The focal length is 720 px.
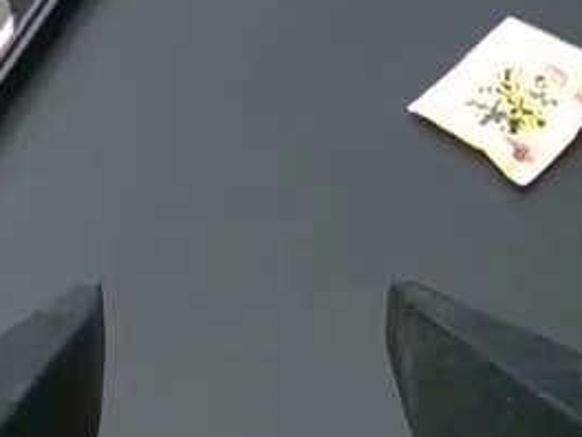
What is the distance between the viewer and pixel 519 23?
0.413 m

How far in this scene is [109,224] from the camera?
410 mm

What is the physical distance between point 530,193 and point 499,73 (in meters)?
0.071

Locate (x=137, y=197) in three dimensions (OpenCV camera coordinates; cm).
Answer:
(-9.1, -1.2, 41.5)

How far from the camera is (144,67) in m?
0.467

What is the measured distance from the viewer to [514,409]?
3.03 inches

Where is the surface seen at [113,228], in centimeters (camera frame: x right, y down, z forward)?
(-10.4, 0.6, 40.8)

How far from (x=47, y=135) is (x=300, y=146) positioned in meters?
0.173

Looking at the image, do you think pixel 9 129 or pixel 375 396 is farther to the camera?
pixel 9 129

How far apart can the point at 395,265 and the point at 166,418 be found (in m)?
0.134

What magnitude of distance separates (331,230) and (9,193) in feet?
0.689

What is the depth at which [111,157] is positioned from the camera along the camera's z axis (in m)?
0.434

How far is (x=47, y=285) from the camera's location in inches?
15.66

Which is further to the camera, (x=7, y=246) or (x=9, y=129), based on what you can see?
(x=9, y=129)

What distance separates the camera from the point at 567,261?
34.8cm

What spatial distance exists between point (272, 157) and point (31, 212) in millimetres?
153

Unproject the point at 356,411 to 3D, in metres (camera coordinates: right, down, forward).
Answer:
(0.027, 0.086, 0.331)

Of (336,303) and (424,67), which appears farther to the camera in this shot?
(424,67)

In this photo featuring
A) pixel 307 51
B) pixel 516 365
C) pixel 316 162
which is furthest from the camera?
pixel 307 51

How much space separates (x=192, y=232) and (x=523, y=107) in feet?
0.601

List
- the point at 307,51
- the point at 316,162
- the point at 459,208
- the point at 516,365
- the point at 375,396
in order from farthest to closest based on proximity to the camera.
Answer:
the point at 307,51
the point at 316,162
the point at 459,208
the point at 375,396
the point at 516,365

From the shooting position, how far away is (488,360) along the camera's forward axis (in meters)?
0.082

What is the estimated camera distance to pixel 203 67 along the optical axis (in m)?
0.456
